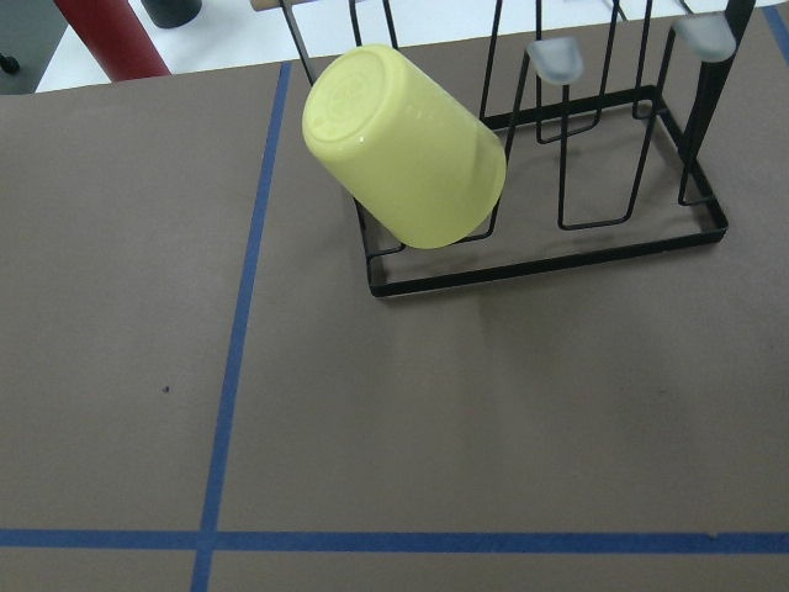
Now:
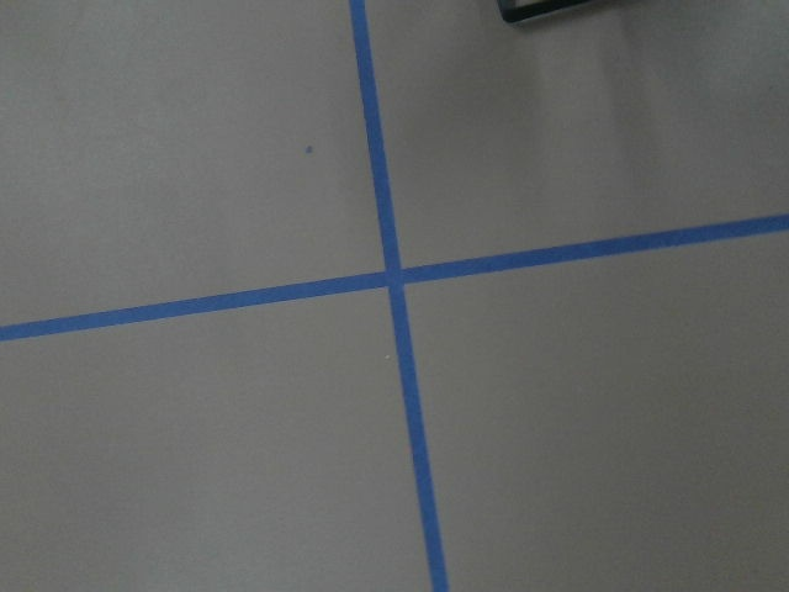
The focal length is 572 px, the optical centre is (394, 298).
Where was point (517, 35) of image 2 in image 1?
[382, 309]
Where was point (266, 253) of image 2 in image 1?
[90, 490]
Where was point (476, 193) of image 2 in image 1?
[311, 458]
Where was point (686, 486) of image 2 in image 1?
out of view
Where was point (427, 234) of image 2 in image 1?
[251, 496]
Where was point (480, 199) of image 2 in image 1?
[313, 465]
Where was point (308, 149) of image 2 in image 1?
[165, 389]
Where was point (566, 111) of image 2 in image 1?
[415, 387]
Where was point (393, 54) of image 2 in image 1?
[268, 312]
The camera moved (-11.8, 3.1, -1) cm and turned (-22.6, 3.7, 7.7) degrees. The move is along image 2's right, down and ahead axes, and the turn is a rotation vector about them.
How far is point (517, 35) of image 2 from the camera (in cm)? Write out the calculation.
In image 1: (382, 309)
Lens distortion: small
Without the rotation = (382, 309) rotated by (22.6, -3.7, -7.7) degrees = (328, 77)
Disparity in x = 328 − 517 = -189 px
Pixels from centre = 328 − 394 = -66 px
Depth = (focal length × move right − pixels from centre × move ahead) ÷ disparity = (572 × (-11.8) − (-66) × (-1)) ÷ (-189) = (-6749.6 − 66) ÷ (-189) = -6815.6 ÷ (-189) = 36.1 cm
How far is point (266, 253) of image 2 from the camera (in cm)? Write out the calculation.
In image 1: (90, 490)
Lens distortion: small
Without the rotation = (90, 490) rotated by (22.6, -3.7, -7.7) degrees = (75, 300)
Disparity in x = 75 − 266 = -191 px
Pixels from centre = 75 − 394 = -319 px
Depth = (focal length × move right − pixels from centre × move ahead) ÷ disparity = (572 × (-11.8) − (-319) × (-1)) ÷ (-191) = (-6749.6 − 319) ÷ (-191) = -7068.6 ÷ (-191) = 37.0 cm
